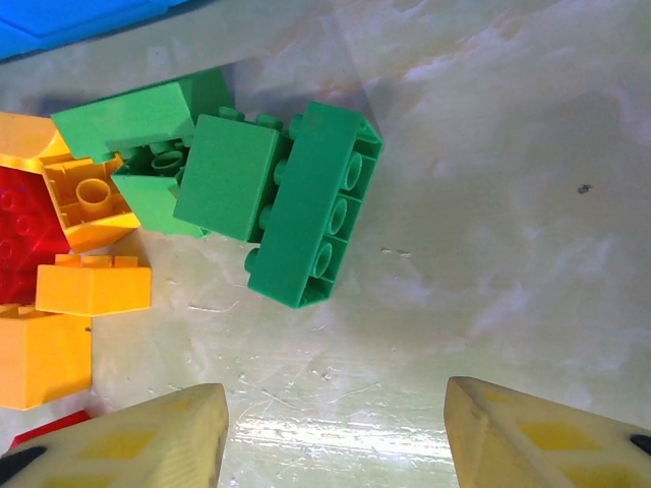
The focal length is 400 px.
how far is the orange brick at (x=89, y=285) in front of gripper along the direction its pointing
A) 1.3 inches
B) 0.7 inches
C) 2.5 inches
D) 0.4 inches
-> C)
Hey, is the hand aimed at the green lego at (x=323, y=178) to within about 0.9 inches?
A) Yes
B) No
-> B)
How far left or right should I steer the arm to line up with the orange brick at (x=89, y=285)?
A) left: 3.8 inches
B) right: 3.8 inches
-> A)
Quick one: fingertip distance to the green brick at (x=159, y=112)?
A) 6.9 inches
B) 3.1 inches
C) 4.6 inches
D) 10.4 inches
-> C)
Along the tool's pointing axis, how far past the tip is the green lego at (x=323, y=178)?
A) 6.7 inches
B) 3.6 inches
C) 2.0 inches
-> C)
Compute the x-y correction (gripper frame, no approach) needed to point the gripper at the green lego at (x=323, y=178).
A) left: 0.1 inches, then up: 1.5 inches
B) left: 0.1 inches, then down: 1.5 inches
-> A)
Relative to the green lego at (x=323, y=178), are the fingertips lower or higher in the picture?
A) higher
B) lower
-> B)
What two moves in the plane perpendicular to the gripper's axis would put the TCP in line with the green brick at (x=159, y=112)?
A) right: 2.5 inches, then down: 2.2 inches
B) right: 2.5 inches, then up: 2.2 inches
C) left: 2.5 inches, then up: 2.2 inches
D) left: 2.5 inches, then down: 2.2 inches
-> C)
